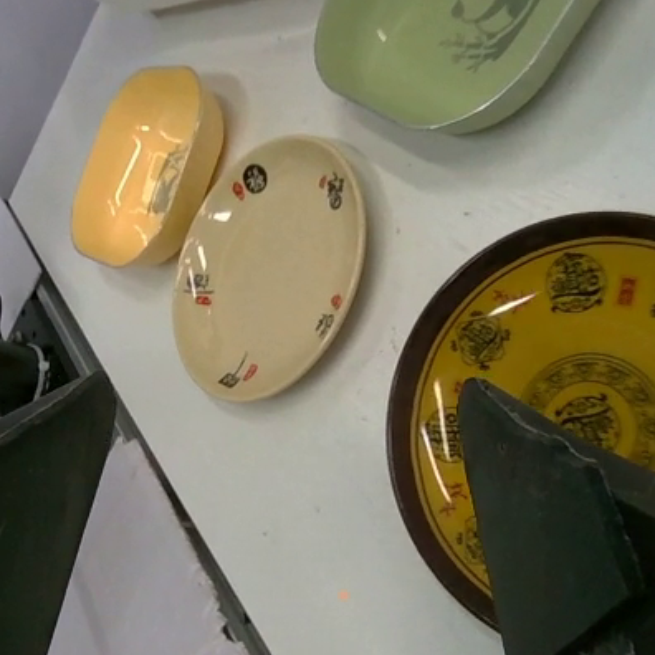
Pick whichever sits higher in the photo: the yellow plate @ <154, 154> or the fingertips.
The yellow plate @ <154, 154>.

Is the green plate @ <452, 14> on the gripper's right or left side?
Right.

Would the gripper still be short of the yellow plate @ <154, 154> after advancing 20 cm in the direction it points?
Yes.

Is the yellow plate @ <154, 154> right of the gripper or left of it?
Left.

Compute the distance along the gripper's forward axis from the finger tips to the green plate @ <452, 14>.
24.1 cm.

